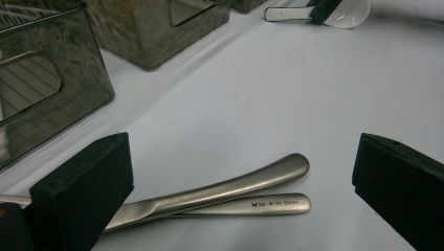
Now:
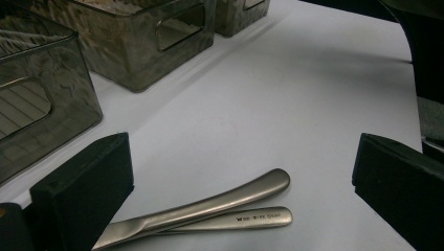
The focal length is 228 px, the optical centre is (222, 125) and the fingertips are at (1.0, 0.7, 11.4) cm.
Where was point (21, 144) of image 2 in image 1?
[34, 121]
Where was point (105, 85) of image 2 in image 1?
[116, 62]
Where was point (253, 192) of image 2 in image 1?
[270, 178]
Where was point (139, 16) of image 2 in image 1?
out of view
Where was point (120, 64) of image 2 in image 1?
[132, 40]
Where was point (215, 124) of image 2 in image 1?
[229, 106]
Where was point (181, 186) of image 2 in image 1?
[194, 169]
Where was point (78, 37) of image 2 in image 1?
[86, 8]
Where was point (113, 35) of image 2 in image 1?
[124, 8]
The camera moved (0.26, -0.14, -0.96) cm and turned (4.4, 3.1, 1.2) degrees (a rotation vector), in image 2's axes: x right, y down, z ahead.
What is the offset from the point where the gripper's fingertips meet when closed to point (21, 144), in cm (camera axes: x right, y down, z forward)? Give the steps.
Same point in image 1: (34, 121)
Lens distortion: small
With the camera's turn undone = (34, 121) rotated by (-4.4, -3.1, -1.2) degrees = (12, 143)
Parallax in x = 12 - 21 = -9 px, too small to triangulate
Depth by eye: about 15.0 cm
Right of the camera = (x - centre x) * depth / focal length = (21 - 222) * 15.0 / 228 = -13.2 cm
Down from the camera = (y - centre y) * depth / focal length = (144 - 125) * 15.0 / 228 = 1.2 cm
From the fingertips = (right, down, depth) - fingertips = (-13.2, 1.2, 15.0) - (1.0, 0.7, 11.4) = (-14.2, 0.5, 3.6) cm
Would closing now pinch that exact spot? no
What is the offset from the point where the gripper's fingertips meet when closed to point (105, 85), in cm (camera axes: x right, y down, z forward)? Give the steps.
Same point in image 1: (116, 62)
Lens distortion: small
With the camera's turn undone = (116, 62) rotated by (-4.4, -3.1, -1.2) degrees = (102, 81)
Parallax in y = 81 - 85 = -4 px, too small to triangulate
Depth by eye: about 23.7 cm
Right of the camera = (x - centre x) * depth / focal length = (105 - 222) * 23.7 / 228 = -12.2 cm
Down from the camera = (y - centre y) * depth / focal length = (85 - 125) * 23.7 / 228 = -4.2 cm
From the fingertips = (right, down, depth) - fingertips = (-12.2, -4.2, 23.7) - (1.0, 0.7, 11.4) = (-13.2, -4.9, 12.3) cm
Would closing now pinch that exact spot? no
